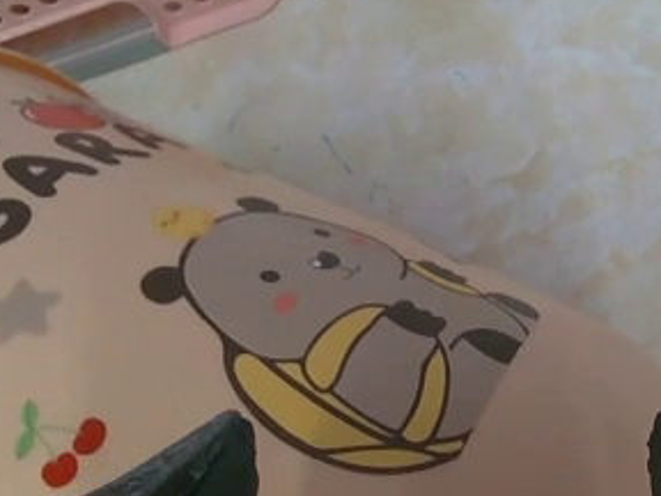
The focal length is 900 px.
distance from point 636,288 to the bucket wall located at 88,391 is roughly 0.247 metres
The z-distance from the camera to the bucket wall located at 88,391 is 0.173 metres.
The distance from the camera to point 636,288 is 0.353 metres.
The estimated depth of point 269,17 from the camera is 0.448 metres.
Seen from the camera, point 343,58 lies at a depth of 0.428 metres.
